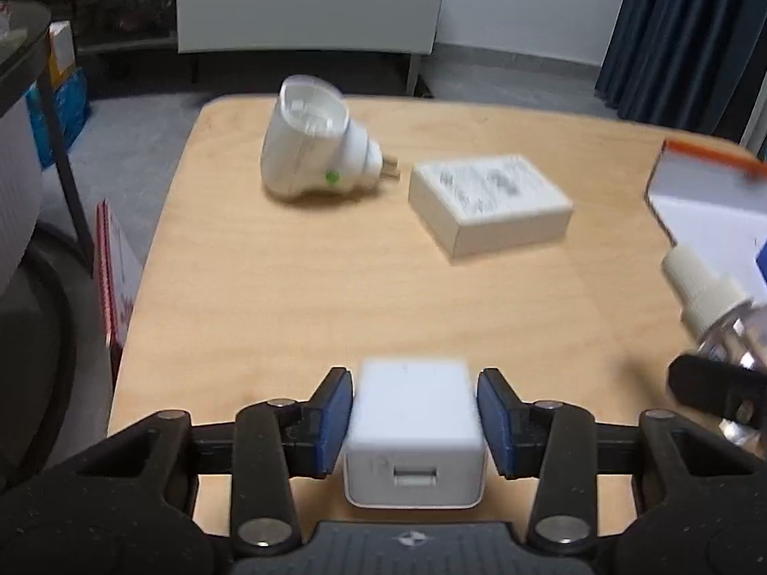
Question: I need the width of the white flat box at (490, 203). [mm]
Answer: 82 mm

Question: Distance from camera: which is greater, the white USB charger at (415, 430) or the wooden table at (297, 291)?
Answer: It's the wooden table.

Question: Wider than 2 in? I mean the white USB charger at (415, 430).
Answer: no

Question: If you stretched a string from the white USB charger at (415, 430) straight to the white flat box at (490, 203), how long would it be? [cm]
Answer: Roughly 15.0 cm in a straight line.

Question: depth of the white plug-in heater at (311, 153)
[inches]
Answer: Roughly 9.2 in.

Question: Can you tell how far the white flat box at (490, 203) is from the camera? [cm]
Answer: The white flat box at (490, 203) sits about 24.4 cm away.

